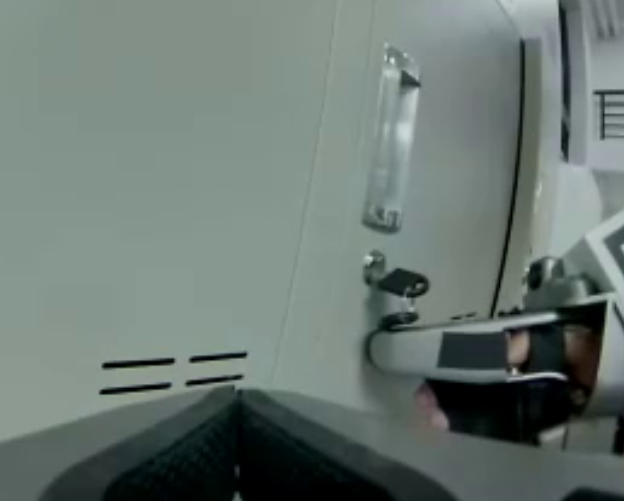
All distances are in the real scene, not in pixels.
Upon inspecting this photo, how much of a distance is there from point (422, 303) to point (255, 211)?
17.5cm

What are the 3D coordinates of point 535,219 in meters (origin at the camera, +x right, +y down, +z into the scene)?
(0.241, -0.029, 0.378)

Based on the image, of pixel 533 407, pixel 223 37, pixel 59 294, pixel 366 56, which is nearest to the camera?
pixel 59 294

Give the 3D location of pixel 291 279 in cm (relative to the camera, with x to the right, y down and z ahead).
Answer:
(-0.9, 1.4, 17.3)

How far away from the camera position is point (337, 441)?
7.9 cm

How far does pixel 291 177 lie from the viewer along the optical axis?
0.528 ft

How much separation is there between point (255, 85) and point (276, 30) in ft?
0.095

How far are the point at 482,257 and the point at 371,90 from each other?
0.763ft

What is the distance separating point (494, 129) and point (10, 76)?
0.380 meters

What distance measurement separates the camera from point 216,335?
0.149m

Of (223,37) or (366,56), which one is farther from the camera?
(366,56)

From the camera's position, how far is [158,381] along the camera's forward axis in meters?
0.133

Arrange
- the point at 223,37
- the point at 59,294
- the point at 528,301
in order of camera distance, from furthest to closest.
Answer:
the point at 528,301 > the point at 223,37 > the point at 59,294

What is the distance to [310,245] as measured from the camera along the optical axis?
0.179 metres

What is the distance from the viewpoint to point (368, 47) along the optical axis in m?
0.184

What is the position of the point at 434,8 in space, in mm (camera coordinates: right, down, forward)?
(95, -169, 231)

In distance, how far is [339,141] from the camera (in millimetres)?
180

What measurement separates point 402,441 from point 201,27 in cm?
14.2

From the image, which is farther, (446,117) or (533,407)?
(446,117)

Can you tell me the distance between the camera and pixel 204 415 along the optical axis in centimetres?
9.0

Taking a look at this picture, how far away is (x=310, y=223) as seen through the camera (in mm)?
175

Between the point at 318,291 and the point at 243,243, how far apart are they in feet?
0.185
